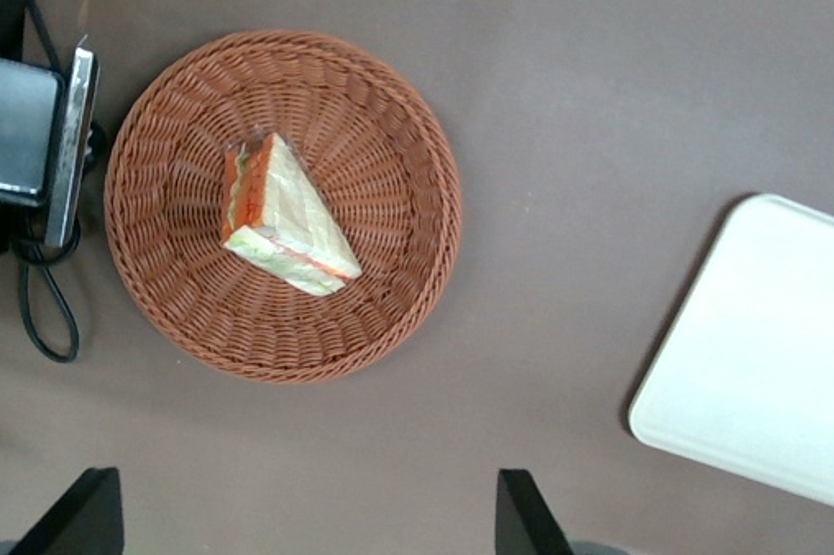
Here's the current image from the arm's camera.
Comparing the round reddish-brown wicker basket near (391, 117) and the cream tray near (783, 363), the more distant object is the cream tray.
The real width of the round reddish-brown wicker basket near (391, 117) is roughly 29.0 cm.
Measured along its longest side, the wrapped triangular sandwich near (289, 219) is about 14.3 cm.
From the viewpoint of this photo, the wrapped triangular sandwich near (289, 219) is 47.4 cm away.
